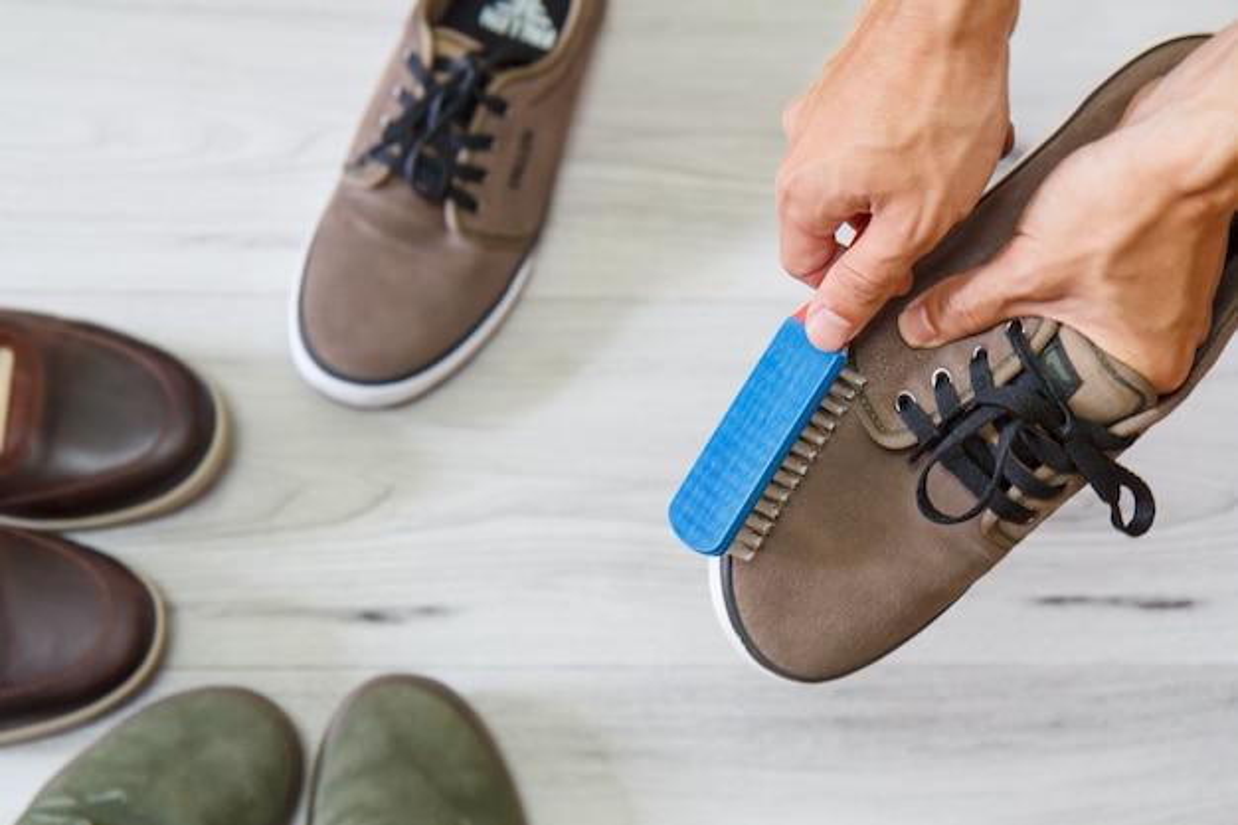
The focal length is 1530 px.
Tell me how far it is between the brown leather shoe at (950, 448) and the blue cleaning brush at (764, 444).
2.5in.
Exceeds 3.2in in width: the brown leather shoe at (950, 448)? (Y/N)
Y.
Test: the blue cleaning brush width greater than 3in? (Y/N)
N.
How long is the shoelace bow at (1017, 444), as best you can tell?
3.6in.
Please estimate the real-world length of the brown leather shoe at (950, 448), taking its longest visible dimension.
10.6in.
